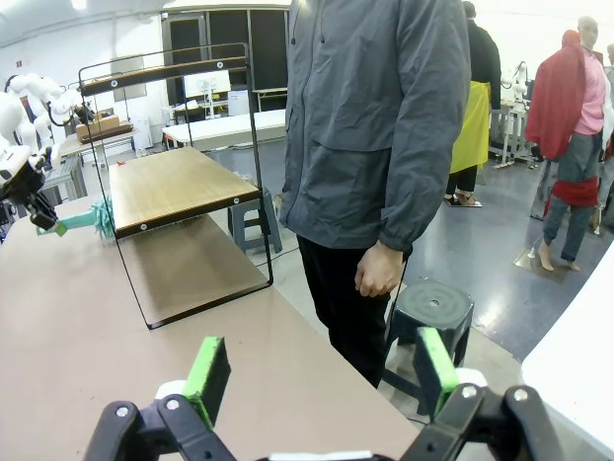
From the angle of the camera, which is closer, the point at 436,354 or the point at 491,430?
the point at 491,430

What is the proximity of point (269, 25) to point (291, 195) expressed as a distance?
24.313 ft

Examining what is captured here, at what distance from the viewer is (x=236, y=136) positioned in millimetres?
1929

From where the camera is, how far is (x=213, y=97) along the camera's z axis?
5556 mm

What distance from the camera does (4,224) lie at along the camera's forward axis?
1.770 metres

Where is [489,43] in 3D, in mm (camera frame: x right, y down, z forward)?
(1464, -1514, 2330)

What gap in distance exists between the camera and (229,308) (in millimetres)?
518

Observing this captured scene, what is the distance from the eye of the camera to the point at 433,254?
2.273 metres

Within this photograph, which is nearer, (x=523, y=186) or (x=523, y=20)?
(x=523, y=186)

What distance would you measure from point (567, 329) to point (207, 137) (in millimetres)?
1838

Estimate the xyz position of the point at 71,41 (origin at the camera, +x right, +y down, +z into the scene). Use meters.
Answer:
(-4.183, -3.396, 4.704)

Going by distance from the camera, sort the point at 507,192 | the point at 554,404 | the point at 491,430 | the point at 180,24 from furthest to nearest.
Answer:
1. the point at 180,24
2. the point at 507,192
3. the point at 554,404
4. the point at 491,430

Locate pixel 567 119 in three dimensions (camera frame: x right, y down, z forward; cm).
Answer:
(147.3, -63.8, 156.6)

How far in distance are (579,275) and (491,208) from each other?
1.148m

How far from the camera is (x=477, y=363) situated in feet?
4.578

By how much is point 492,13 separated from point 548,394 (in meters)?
6.631

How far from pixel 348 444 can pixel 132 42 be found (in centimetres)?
720.2

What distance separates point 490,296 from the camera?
182.7 centimetres

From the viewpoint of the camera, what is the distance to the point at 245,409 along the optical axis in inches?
13.93

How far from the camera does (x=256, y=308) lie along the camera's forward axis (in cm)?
51.5

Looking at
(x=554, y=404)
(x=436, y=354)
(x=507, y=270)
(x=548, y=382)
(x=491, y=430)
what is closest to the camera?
(x=491, y=430)

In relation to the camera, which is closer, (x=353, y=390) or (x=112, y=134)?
(x=353, y=390)

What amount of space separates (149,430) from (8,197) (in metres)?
0.690
